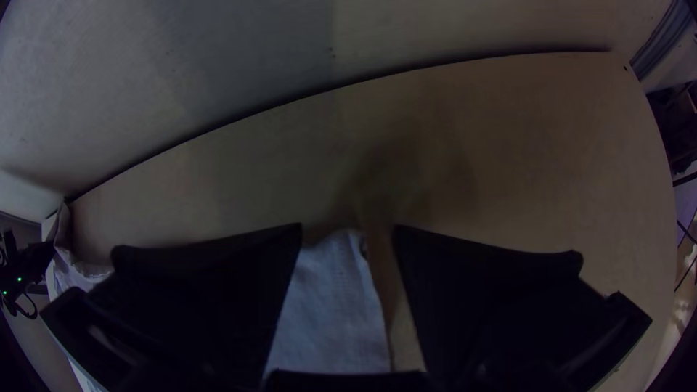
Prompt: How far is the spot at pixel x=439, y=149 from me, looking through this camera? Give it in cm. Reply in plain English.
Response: 12.4 cm.

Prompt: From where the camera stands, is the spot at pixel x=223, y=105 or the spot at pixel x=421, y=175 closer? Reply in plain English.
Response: The nearer one is the spot at pixel x=421, y=175.

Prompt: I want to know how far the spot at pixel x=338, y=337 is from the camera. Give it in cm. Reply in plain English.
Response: Somewhere near 10.5 cm.

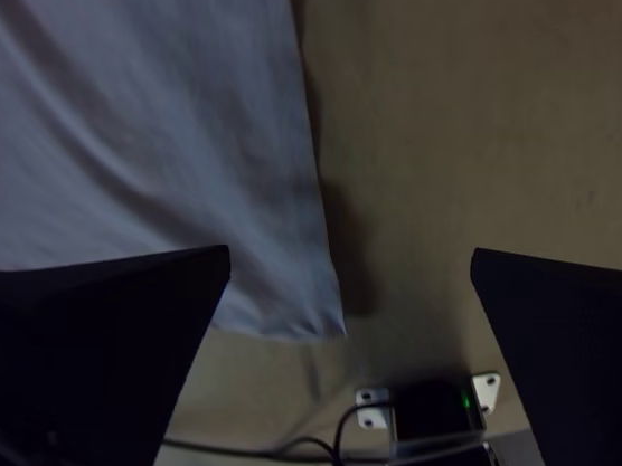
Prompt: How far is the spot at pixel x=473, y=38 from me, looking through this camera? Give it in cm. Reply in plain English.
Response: 16.7 cm.

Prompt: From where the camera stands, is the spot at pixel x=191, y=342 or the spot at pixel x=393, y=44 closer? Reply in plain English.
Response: The nearer one is the spot at pixel x=191, y=342.

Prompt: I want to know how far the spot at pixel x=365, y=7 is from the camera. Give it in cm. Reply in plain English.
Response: Somewhere near 16.7 cm.

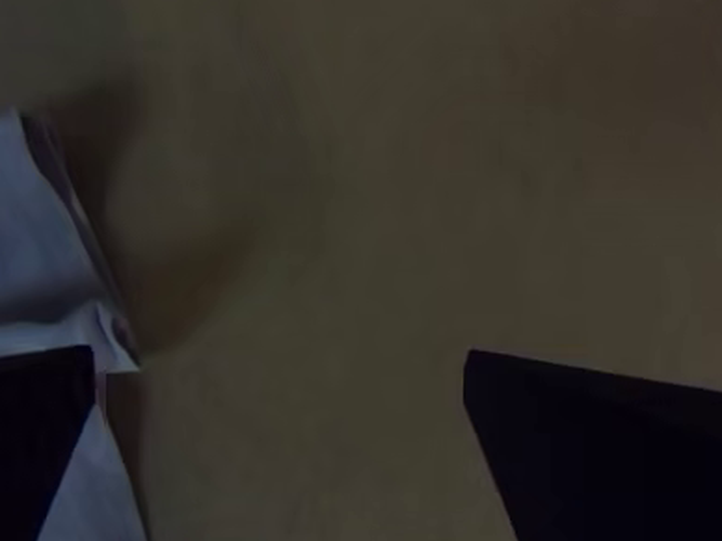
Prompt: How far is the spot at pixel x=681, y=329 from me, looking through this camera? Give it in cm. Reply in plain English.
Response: 23.0 cm.

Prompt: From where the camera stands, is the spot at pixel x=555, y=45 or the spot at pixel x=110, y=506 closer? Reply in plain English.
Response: The nearer one is the spot at pixel x=110, y=506.

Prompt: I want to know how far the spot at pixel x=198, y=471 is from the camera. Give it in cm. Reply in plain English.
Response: Somewhere near 20.0 cm.

